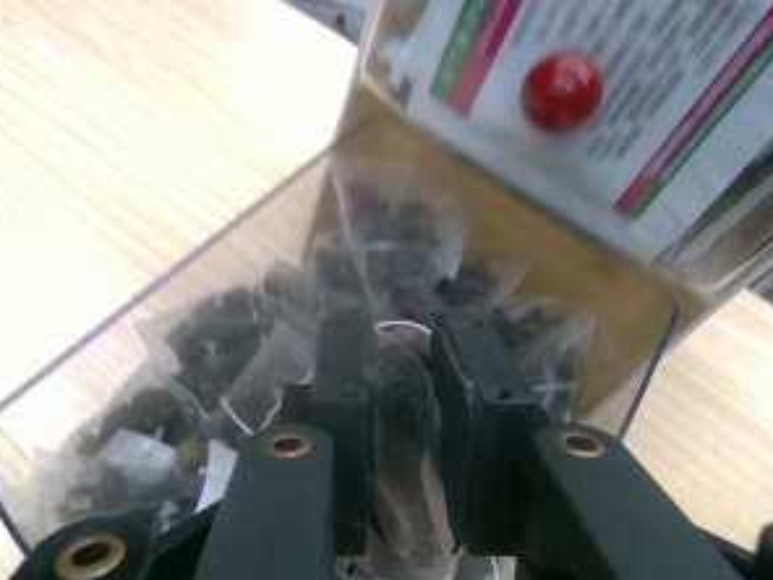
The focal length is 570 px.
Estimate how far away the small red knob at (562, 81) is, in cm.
11.5
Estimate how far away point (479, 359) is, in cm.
8.8
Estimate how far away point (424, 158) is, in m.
0.171
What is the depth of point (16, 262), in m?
0.223
